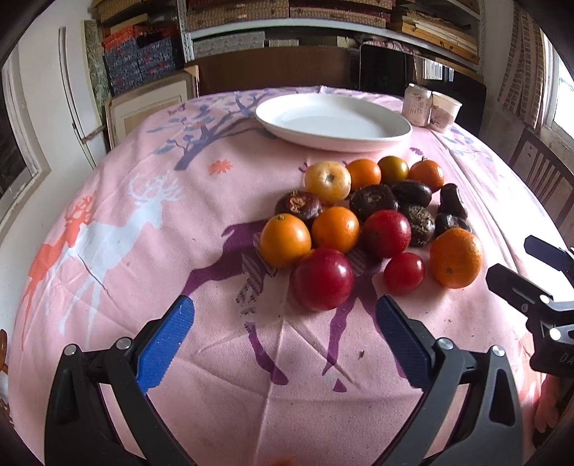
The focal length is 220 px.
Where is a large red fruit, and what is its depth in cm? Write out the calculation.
Location: (321, 279)
Edge pixels: (297, 302), (348, 259)
Size in pixels = √((348 − 297)² + (302 − 259)²) = 67 px
True size ≈ 4.0 cm
Distance from the camera = focal length × true size / size in pixels = 220 × 4.0 / 67 = 13.1 cm
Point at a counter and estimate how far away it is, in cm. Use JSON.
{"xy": [144, 222], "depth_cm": 20.1}
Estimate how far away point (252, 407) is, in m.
0.098
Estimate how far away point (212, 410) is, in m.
0.096
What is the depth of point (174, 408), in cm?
9.3
